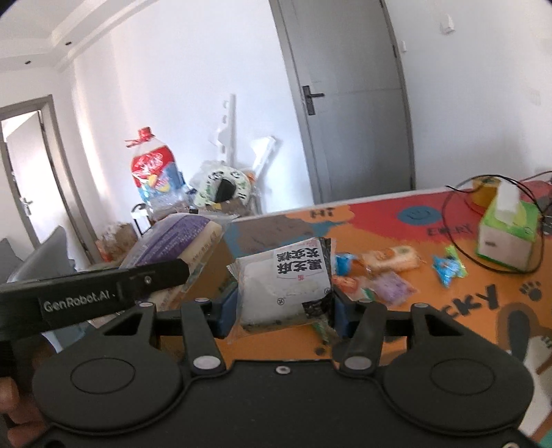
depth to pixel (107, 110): 185.4 cm.
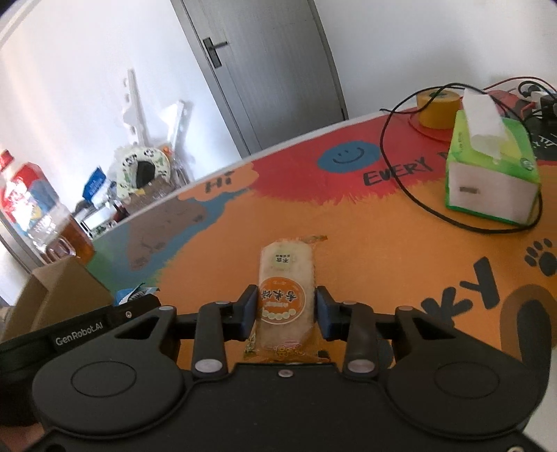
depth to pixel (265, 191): 36.1 cm.
